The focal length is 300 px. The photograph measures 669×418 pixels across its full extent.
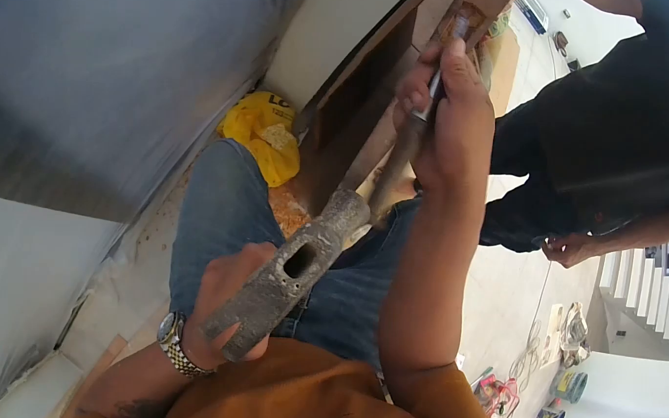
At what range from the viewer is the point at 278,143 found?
1.016 metres

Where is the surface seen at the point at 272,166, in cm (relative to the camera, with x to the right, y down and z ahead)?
(-21.4, -14.9, 102.4)

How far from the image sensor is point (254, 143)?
1.004m

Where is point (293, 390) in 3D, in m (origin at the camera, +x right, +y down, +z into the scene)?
(-0.038, 0.179, 0.256)

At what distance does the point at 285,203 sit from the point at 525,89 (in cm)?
216.7

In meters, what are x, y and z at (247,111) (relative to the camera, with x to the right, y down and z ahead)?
(-0.299, -0.341, 0.970)

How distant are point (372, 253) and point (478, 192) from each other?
33.7cm

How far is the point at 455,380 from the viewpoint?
276 millimetres

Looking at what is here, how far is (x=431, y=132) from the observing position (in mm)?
226

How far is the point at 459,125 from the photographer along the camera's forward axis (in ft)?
0.661

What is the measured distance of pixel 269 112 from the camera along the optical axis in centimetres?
103.5

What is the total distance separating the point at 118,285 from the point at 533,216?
1.250 meters

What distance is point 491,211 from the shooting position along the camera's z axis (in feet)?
2.521

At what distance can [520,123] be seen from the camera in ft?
2.118

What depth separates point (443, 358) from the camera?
0.982 feet

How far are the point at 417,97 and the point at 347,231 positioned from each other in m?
0.125
